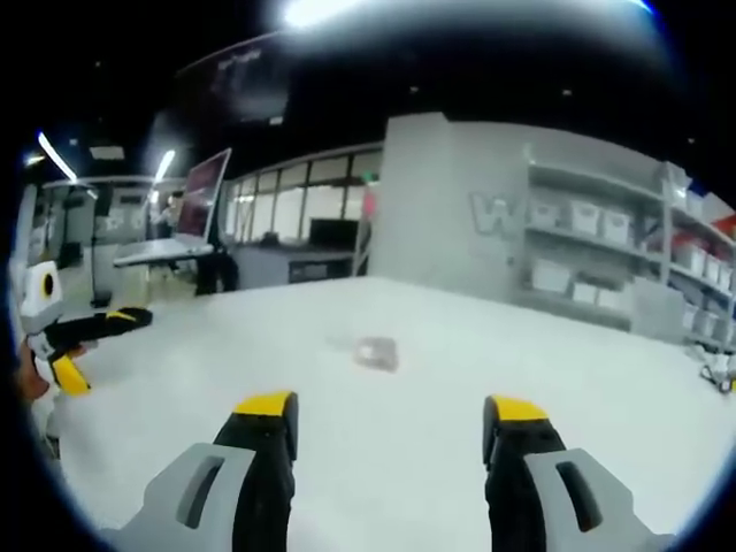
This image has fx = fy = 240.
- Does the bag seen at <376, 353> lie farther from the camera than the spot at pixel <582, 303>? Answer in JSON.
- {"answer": false}
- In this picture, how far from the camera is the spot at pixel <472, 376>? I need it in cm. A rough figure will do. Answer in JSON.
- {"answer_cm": 35}
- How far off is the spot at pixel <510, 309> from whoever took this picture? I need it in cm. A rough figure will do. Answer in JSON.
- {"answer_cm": 85}
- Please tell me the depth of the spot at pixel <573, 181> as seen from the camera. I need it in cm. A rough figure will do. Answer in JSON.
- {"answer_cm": 163}
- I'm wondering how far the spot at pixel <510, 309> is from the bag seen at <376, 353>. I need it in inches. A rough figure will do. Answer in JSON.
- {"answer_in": 28}
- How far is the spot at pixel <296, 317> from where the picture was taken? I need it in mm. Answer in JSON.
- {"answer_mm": 503}
